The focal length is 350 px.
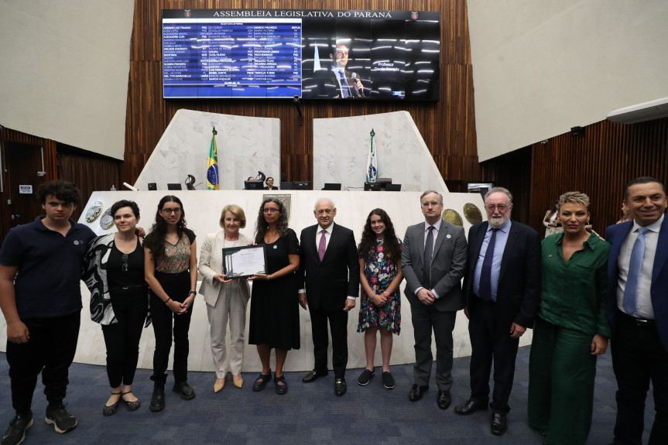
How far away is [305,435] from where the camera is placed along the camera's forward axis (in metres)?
2.39

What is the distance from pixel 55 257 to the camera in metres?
2.32

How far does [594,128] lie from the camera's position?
621 centimetres

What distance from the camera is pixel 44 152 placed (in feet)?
25.8

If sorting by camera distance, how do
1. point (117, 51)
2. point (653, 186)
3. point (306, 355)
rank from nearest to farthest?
point (653, 186) → point (306, 355) → point (117, 51)

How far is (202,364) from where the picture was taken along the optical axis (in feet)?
11.3

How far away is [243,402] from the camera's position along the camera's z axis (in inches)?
110

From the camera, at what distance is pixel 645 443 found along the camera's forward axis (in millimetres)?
2363

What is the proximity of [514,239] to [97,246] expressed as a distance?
2.97 m

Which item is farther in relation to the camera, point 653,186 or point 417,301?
point 417,301

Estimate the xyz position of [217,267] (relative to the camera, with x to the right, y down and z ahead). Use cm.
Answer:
(-101, 39, 300)

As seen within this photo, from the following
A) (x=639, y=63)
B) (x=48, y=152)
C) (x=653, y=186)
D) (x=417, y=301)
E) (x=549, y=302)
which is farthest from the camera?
(x=48, y=152)

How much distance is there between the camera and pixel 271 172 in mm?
10047

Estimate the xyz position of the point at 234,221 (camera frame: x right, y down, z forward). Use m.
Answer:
(-0.84, -0.01, 2.93)

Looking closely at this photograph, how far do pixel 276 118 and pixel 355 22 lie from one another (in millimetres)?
3640

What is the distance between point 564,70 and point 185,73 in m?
9.76

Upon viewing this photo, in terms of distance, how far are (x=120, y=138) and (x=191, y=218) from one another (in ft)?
25.0

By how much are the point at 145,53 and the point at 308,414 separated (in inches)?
459

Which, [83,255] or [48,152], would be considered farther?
[48,152]

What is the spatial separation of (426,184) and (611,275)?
23.9ft

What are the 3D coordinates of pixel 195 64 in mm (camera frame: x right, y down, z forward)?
(-4103, -4676, 10312)

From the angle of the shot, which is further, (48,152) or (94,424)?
(48,152)

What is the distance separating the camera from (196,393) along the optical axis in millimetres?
2949
